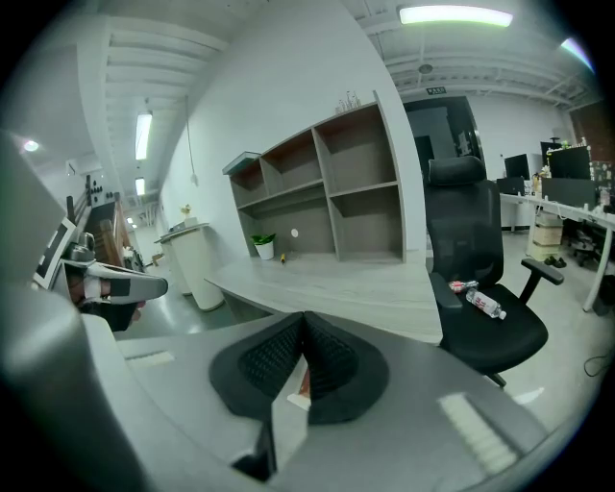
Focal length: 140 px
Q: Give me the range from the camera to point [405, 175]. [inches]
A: 18.2 in
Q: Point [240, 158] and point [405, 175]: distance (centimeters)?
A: 75.0 cm
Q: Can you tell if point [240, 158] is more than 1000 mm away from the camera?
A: nope
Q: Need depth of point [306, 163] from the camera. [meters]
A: 0.660 m
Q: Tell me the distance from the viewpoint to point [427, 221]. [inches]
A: 25.0 in
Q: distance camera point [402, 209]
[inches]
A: 16.6 in
